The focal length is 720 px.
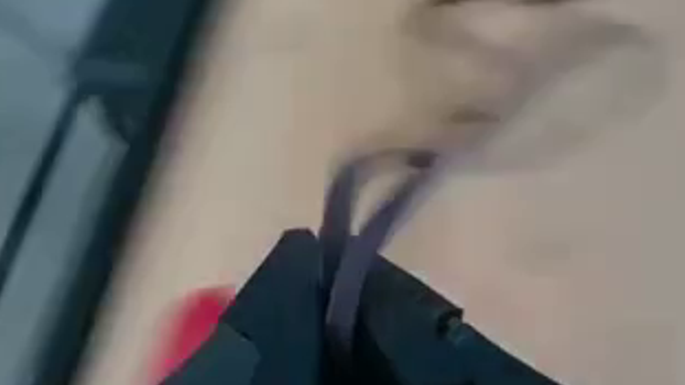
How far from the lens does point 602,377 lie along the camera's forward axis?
251 mm

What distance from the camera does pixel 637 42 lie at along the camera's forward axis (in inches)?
11.59

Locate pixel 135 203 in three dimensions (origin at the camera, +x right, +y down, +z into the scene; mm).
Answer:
(-110, 6, 370)

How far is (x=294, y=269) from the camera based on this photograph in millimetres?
88

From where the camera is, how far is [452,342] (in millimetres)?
72

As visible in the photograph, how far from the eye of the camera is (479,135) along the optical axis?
0.31 metres

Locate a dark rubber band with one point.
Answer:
(371, 212)

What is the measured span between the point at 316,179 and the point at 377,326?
0.836ft

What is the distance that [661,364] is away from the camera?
0.24 meters

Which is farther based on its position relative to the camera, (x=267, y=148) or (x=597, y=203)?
(x=267, y=148)

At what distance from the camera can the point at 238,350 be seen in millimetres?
67

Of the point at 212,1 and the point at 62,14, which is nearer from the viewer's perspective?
the point at 212,1

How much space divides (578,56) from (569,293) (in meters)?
0.10

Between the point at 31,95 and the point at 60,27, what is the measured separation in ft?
0.71

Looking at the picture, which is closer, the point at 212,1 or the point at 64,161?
the point at 212,1

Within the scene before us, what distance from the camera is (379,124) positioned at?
12.95 inches

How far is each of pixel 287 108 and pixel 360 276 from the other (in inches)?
10.79

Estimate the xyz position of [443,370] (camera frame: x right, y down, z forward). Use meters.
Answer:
(0.009, 0.016, 0.066)
